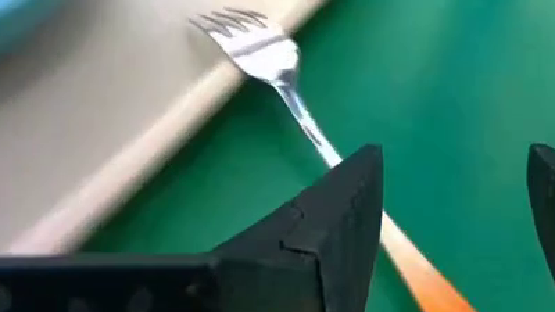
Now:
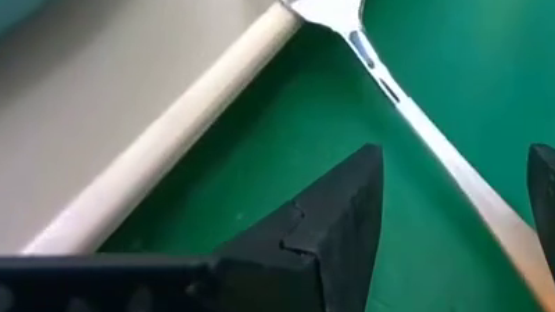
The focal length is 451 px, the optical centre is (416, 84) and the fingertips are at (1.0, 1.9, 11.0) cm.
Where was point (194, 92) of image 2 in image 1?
[159, 127]
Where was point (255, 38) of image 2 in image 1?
[209, 85]
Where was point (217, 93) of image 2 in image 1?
[177, 130]
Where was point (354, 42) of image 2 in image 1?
[287, 96]
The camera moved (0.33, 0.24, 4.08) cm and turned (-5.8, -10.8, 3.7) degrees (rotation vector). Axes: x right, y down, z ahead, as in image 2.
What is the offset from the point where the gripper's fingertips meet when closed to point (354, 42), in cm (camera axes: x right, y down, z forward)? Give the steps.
Same point in image 1: (287, 96)
Lens distortion: small
With the camera's turn undone = (287, 96) rotated by (5.8, 10.8, -3.7) degrees = (375, 56)
Parallax in x = 375 − 354 = 21 px
Pixels from centre = 375 − 416 = -41 px
Depth = (focal length × move right − pixels from centre × move ahead) ÷ parallax = (451 × 0.33 − (-41) × 4.08) ÷ 21 = (148.83 − (-167.28)) ÷ 21 = 316.11 ÷ 21 = 15.1 cm
Right of the camera = (x − centre x) × depth ÷ focal length = (354 − 416) × 15.1 ÷ 451 = -2.1 cm
Down from the camera = (y − centre y) × depth ÷ focal length = (42 − 84) × 15.1 ÷ 451 = -1.4 cm
From the fingertips = (right, down, depth) − fingertips = (-2.1, -1.4, 15.1) − (1.0, 1.9, 11.0) = (-3.1, -3.3, 4.1) cm
Between the fingers? no
